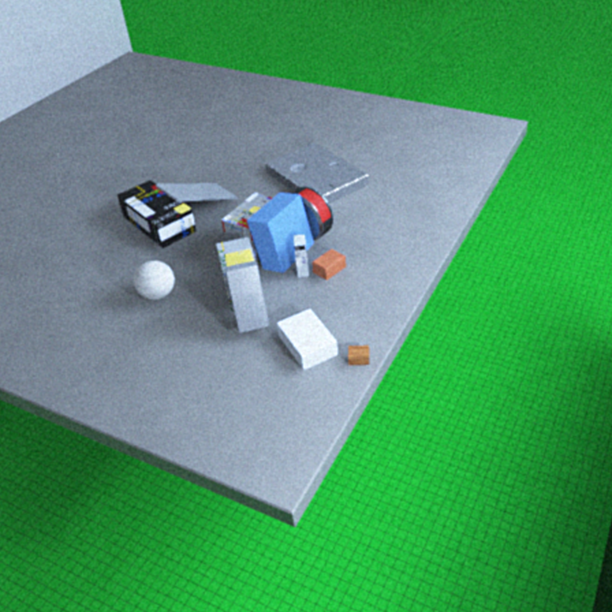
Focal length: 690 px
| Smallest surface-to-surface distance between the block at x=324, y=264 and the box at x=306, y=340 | 9.1 cm |
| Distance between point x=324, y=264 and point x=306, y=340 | 16.4 cm |
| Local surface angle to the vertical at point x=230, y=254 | 90° |
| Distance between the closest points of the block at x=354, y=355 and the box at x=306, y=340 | 1.5 cm |
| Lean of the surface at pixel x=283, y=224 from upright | 11° |
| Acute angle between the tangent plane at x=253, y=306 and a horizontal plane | 63° |
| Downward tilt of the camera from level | 42° |
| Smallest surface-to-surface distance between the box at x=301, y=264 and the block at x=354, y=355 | 17.8 cm |
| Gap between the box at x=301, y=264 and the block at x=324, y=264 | 0.7 cm |
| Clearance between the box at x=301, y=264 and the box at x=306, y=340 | 10.2 cm |
